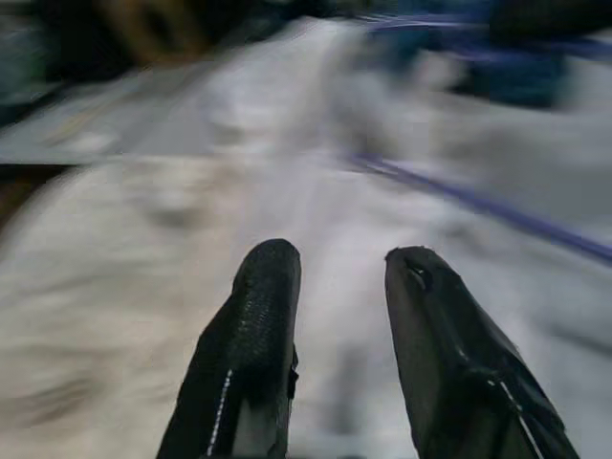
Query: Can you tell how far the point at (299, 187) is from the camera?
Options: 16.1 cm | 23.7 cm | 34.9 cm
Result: 23.7 cm
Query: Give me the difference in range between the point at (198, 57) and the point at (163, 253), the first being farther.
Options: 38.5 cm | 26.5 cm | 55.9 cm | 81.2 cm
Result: 55.9 cm
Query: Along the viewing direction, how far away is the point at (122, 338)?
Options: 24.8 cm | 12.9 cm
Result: 24.8 cm
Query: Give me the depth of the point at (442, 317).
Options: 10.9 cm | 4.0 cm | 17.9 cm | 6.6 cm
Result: 6.6 cm
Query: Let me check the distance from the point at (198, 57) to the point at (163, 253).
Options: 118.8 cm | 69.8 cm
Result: 69.8 cm
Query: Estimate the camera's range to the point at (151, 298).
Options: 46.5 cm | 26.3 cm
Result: 26.3 cm
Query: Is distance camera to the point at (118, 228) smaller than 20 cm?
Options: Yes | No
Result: No
